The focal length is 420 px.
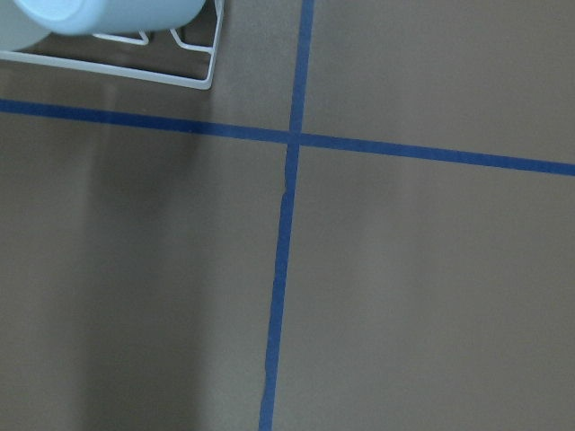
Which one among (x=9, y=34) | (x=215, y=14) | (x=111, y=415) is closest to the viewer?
(x=9, y=34)

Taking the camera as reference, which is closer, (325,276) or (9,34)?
(9,34)

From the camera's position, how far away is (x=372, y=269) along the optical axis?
328mm

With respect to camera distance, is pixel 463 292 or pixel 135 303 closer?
pixel 135 303

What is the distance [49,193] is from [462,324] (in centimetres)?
33.5

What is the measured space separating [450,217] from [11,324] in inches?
13.60

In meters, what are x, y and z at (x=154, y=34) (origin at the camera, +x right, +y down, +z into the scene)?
(-0.104, -0.140, 0.324)

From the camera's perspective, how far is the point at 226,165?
0.324 meters

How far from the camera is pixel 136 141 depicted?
0.319 meters

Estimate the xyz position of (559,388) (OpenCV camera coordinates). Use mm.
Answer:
(219, 141, 335)

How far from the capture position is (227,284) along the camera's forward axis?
0.319 m

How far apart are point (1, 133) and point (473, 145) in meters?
0.369

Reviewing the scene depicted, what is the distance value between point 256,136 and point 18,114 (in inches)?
7.10

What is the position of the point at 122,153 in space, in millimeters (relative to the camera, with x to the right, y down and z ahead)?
(-127, -47, 318)

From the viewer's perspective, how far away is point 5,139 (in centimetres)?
31.2

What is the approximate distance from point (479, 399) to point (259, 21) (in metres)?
0.348

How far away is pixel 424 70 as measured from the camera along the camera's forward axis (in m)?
0.341

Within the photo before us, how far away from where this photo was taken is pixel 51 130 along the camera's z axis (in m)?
0.315

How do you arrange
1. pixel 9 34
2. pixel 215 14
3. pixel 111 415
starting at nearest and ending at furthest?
pixel 9 34, pixel 111 415, pixel 215 14

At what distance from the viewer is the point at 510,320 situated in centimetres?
33.5

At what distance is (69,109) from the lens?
31.6 centimetres

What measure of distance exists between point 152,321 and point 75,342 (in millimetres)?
57

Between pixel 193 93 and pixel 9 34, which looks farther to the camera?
pixel 193 93
